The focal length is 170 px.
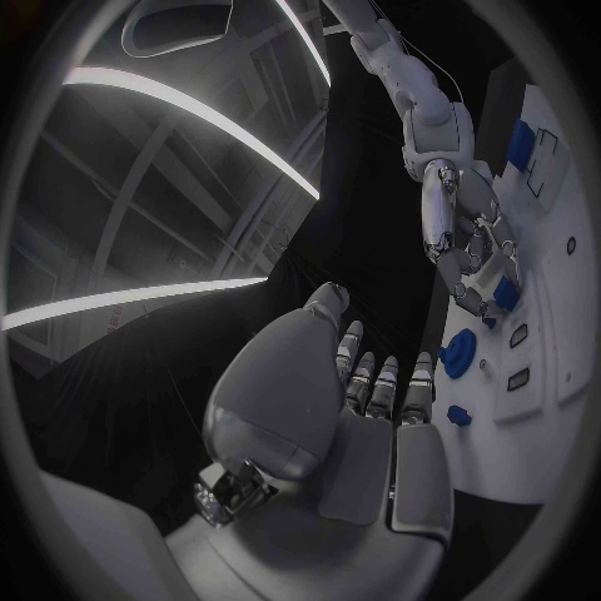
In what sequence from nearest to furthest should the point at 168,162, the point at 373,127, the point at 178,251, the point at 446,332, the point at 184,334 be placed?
1. the point at 446,332
2. the point at 184,334
3. the point at 373,127
4. the point at 168,162
5. the point at 178,251

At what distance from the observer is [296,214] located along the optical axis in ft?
10.15

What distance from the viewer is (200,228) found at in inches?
80.91

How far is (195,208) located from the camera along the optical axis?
6.159ft

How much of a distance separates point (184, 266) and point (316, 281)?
6.495 feet

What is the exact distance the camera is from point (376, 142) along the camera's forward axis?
3.381 ft

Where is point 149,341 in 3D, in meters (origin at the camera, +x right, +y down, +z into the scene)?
(-0.744, 0.152, 0.624)

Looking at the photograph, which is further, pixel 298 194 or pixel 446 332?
pixel 298 194

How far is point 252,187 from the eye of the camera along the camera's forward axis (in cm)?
237.3

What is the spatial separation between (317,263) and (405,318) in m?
0.77

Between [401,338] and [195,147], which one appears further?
[195,147]

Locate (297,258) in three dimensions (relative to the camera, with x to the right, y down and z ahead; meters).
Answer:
(-0.043, -0.315, 1.502)

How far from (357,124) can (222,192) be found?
190.6 cm

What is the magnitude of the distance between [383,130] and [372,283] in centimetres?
96.3

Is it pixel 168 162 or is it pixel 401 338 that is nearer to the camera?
pixel 401 338

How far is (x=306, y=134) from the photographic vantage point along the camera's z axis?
7.965 feet

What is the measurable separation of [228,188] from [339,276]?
6.498ft

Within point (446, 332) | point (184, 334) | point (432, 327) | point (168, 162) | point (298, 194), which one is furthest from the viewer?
point (298, 194)

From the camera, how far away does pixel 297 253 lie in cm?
151.5

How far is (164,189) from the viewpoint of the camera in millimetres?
1480

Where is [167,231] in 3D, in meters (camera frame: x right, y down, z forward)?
(-1.747, -0.741, 1.724)

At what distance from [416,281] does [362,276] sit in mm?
399

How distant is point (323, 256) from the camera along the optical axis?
141.0cm
